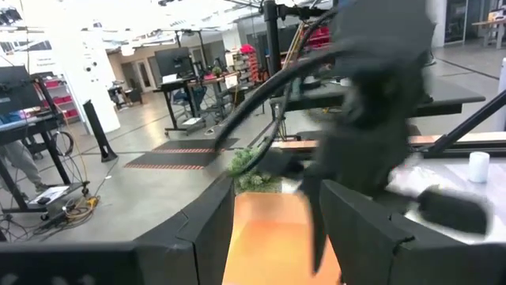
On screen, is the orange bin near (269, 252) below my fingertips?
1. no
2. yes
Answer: 2.
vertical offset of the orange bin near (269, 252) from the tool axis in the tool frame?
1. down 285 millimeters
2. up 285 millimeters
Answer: 1.
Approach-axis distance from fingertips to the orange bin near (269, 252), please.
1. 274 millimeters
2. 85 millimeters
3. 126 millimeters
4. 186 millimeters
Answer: 1.
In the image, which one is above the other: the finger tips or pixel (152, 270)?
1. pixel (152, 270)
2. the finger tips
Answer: 2.
